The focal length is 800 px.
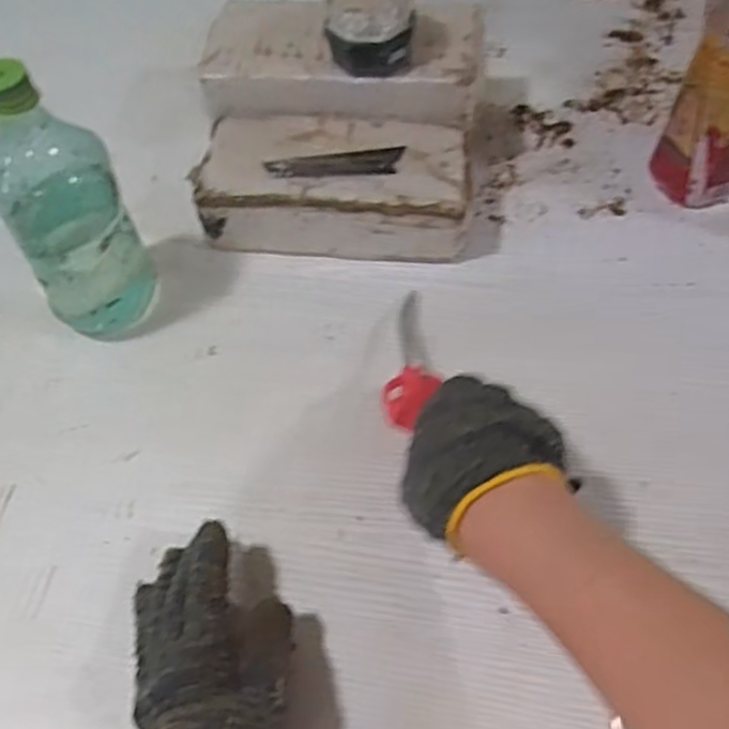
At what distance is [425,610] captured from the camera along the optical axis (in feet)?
1.564

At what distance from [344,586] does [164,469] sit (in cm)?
14.9

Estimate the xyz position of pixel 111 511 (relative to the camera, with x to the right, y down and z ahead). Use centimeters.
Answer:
(-16.7, 9.7, 52.1)

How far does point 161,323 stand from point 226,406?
90 mm

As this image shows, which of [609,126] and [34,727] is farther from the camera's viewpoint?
[609,126]

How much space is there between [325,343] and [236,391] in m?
0.075

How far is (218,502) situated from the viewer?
526mm

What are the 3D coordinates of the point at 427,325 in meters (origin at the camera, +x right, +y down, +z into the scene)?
(0.047, -0.028, 0.592)

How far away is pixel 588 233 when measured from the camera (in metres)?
0.646

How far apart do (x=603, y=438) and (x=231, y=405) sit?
0.259m

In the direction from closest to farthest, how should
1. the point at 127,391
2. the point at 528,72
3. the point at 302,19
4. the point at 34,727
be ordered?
the point at 34,727
the point at 127,391
the point at 302,19
the point at 528,72

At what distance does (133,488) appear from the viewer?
0.531m

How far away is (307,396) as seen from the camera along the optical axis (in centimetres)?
57.1

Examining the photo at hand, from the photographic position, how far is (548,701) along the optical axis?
445mm

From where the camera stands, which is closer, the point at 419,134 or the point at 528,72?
the point at 419,134

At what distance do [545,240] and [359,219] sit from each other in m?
0.157

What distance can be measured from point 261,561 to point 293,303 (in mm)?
205

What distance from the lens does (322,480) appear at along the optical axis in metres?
0.533

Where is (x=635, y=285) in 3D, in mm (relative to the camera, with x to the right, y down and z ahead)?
(206, -60, 613)

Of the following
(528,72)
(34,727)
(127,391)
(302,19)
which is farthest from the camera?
(528,72)

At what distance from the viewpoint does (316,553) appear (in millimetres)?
502

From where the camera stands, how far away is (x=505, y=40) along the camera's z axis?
2.582 ft

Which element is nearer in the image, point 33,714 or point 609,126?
point 33,714
